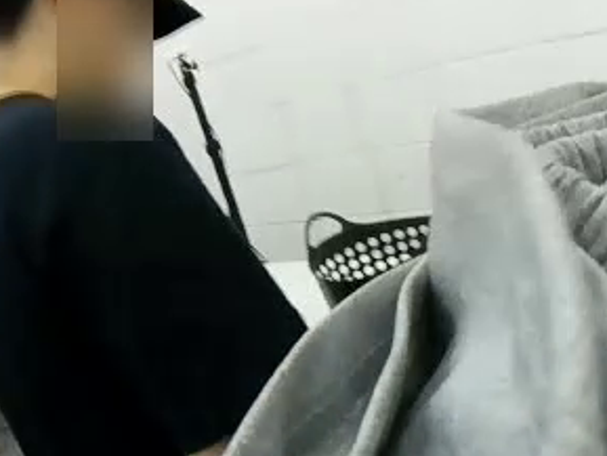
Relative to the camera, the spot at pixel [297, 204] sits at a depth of 2.28 m.
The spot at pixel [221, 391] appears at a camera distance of 0.50 m.
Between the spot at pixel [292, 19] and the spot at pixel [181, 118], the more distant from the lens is the spot at pixel [181, 118].
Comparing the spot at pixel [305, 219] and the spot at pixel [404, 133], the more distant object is the spot at pixel [305, 219].
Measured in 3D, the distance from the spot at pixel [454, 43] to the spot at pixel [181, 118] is 1.00 m.
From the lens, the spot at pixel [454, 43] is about 1.77 m away.
